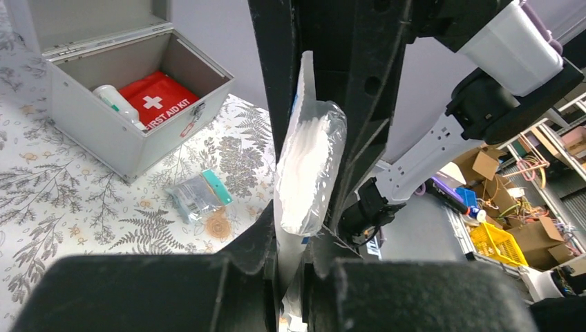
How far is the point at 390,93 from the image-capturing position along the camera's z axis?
15.4 centimetres

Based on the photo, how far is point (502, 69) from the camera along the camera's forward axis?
32.2 cm

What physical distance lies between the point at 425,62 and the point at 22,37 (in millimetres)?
761

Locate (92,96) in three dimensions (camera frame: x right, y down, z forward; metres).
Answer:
(-0.266, -0.096, 0.387)

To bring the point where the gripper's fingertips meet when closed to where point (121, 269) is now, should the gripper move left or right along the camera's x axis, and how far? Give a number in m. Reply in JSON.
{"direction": "left", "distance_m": 0.017}

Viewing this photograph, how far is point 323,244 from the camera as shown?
0.291ft

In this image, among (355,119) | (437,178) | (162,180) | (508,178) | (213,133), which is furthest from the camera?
(508,178)

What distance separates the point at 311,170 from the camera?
0.323 ft

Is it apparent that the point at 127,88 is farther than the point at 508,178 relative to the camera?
No

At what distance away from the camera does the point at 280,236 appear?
9.5cm

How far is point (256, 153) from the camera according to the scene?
2.183ft

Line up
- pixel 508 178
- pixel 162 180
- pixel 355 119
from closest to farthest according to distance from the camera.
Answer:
1. pixel 355 119
2. pixel 162 180
3. pixel 508 178

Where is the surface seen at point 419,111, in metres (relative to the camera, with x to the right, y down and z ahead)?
(0.357, -0.163, 0.841)

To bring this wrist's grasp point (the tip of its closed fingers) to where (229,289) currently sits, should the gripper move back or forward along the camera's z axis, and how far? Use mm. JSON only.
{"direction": "back", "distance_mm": 110}

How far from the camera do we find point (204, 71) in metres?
0.588

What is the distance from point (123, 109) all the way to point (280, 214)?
48.3 centimetres

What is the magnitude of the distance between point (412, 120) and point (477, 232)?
0.680 metres

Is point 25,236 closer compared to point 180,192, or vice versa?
point 25,236

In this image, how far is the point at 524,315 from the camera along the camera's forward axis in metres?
0.030

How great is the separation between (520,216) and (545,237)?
0.948 feet

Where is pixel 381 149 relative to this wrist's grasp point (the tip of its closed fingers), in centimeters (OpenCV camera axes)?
(5.6, -3.1, 3.5)

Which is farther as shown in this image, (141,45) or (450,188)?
(450,188)

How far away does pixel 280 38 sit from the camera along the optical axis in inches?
5.34

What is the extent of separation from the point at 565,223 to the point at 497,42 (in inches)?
147.23

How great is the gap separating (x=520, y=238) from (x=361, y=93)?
3.439 metres

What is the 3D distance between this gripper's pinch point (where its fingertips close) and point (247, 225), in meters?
0.411

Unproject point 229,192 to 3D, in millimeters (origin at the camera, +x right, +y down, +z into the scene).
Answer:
(-124, 44, 563)
